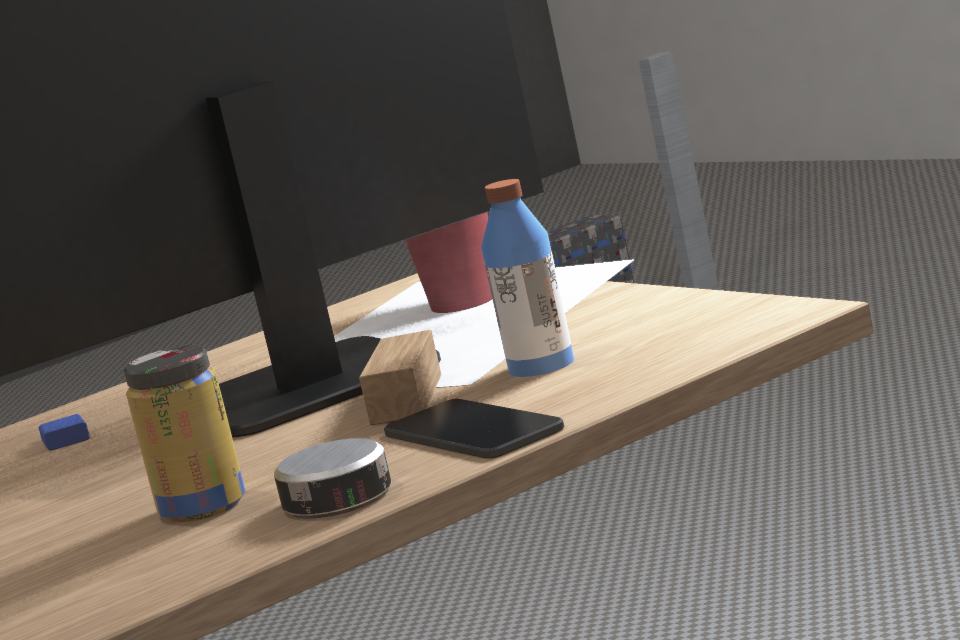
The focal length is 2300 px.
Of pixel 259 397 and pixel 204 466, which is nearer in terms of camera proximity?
pixel 204 466

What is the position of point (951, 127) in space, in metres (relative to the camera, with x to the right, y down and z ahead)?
(1.150, -0.470, 5.605)

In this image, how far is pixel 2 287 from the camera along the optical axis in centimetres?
192.6

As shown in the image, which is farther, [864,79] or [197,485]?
[864,79]

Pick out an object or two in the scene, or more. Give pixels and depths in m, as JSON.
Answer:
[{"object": "phone", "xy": [474, 428], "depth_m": 1.819}, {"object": "block", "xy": [400, 377], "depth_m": 1.907}]

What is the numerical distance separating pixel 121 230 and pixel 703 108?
14.316ft

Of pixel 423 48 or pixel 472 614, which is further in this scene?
pixel 472 614

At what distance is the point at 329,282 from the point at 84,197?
3851 millimetres

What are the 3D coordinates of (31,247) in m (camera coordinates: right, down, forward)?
(-0.378, -0.061, 1.936)

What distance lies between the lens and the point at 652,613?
318.4 cm

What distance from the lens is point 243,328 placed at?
18.063 feet

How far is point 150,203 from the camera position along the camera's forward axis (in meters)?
1.989

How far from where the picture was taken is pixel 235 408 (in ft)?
6.671

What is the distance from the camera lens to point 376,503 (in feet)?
5.617

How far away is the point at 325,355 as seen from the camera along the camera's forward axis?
2.063 metres

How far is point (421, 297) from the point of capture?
7.706ft

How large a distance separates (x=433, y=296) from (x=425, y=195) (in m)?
0.156

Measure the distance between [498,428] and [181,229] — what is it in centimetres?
37.9
